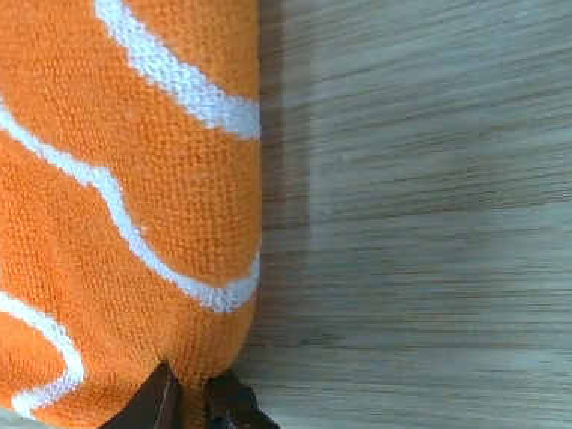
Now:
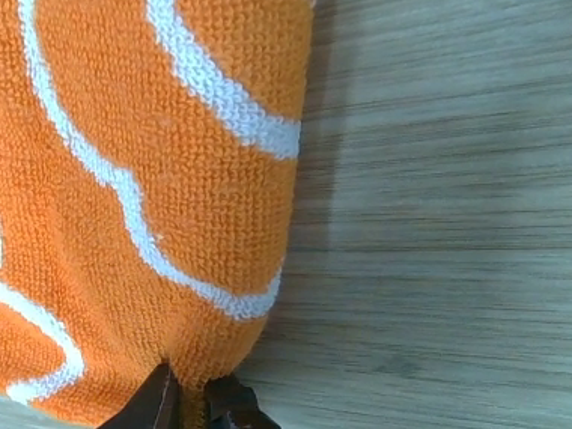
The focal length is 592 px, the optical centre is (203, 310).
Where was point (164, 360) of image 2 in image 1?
moved
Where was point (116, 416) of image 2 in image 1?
on the gripper
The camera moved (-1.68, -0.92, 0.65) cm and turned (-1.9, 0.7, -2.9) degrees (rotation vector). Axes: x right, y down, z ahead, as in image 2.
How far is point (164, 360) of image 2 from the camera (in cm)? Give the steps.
In image 1: it moved, so can't triangulate
Depth ≈ 13.7 cm
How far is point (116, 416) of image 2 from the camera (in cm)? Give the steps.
In image 1: it moves with the camera, so can't triangulate
Depth ≈ 10.7 cm
